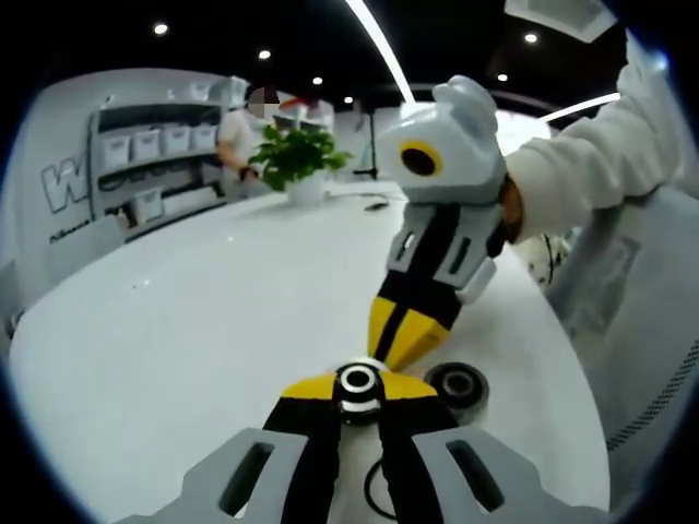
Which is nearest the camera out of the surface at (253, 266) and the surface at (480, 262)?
That's the surface at (480, 262).
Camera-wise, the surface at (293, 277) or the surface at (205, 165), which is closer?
The nearer one is the surface at (293, 277).
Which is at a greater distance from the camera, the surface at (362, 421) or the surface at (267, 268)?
The farther one is the surface at (267, 268).
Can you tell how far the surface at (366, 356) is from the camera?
16.4cm from the camera.
